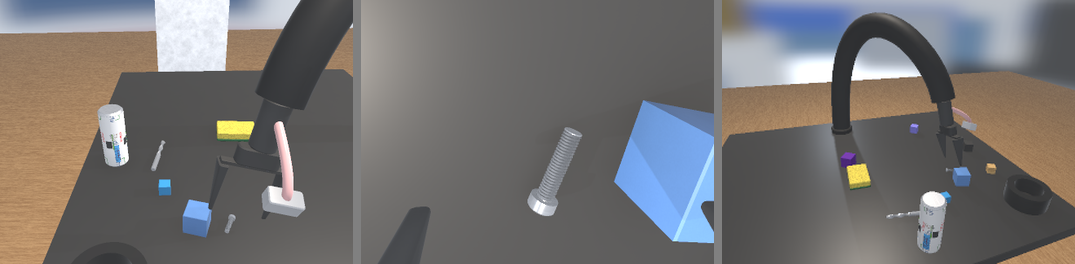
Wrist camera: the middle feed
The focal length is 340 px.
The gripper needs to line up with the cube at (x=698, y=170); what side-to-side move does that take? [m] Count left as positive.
-0.048
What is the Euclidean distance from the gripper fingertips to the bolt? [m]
0.029
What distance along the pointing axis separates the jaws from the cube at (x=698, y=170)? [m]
0.011
